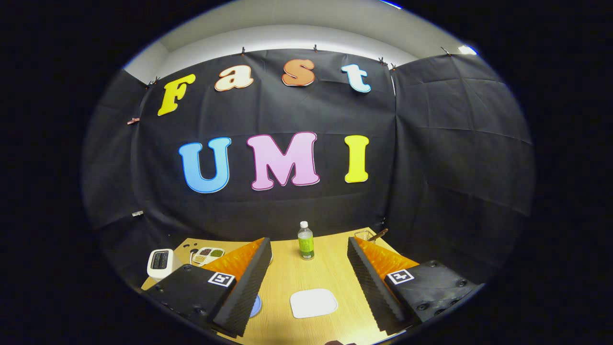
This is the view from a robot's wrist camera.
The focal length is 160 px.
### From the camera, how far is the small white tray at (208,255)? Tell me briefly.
57.9 cm, roughly.

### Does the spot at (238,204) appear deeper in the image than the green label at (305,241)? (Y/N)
Y.

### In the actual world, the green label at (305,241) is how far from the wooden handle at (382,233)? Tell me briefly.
roughly 31.1 cm

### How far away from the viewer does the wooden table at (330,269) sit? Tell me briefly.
Roughly 53.8 cm from the viewpoint.

